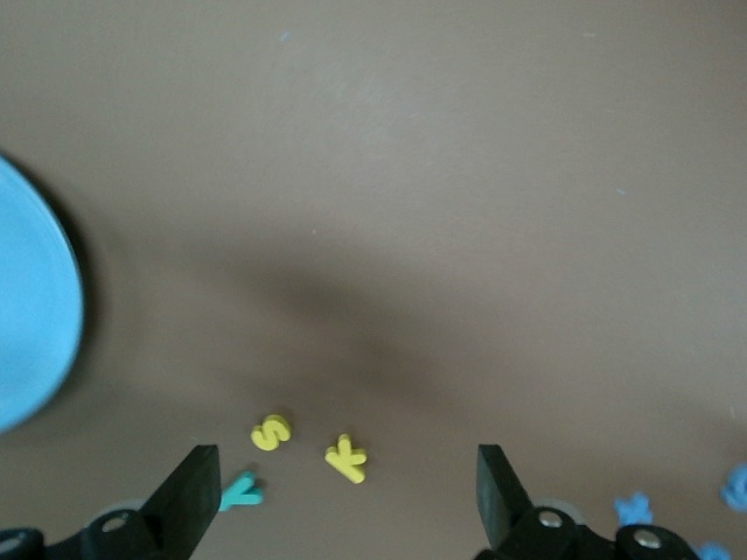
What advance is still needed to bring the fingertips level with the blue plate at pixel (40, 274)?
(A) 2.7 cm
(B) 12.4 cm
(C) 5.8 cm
B
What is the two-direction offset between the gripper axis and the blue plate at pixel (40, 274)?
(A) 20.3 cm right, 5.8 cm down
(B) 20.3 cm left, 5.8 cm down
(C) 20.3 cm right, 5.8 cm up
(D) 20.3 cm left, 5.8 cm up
D
